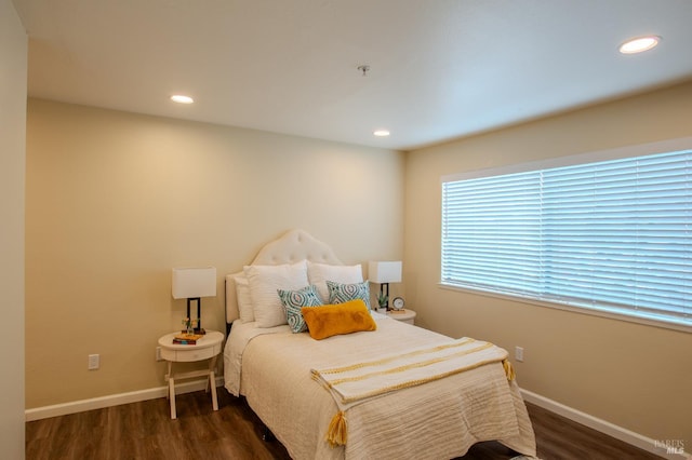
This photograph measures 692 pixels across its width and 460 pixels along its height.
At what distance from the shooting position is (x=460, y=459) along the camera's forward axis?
2561 millimetres

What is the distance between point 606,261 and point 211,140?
3.54 meters

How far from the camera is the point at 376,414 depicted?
198 cm

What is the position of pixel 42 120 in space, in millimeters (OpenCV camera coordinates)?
(-2374, -859, 3008)

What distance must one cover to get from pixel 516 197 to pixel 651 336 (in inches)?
59.7

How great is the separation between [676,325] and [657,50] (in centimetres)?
179

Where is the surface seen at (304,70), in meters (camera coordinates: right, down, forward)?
(-0.26, -1.00, 2.41)

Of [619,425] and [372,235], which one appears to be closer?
[619,425]

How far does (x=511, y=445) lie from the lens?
99.3 inches

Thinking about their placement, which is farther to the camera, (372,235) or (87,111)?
(372,235)

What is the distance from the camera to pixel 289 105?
10.1 feet

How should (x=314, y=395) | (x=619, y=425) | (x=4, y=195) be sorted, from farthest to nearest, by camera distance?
(x=619, y=425) > (x=314, y=395) > (x=4, y=195)

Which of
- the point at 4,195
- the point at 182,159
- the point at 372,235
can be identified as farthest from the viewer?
the point at 372,235

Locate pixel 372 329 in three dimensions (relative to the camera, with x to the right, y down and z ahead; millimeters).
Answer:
(224, 847, 3252)

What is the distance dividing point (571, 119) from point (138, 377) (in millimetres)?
4287

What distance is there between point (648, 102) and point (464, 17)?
1.86 metres

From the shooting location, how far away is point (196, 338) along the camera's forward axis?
3.19 m

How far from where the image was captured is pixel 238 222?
12.4 feet

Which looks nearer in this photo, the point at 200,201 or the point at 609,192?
the point at 609,192

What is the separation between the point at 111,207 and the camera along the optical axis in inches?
128

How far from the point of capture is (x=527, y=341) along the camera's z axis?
348 centimetres

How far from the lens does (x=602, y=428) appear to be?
9.58 feet

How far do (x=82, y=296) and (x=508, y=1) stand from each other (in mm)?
3572
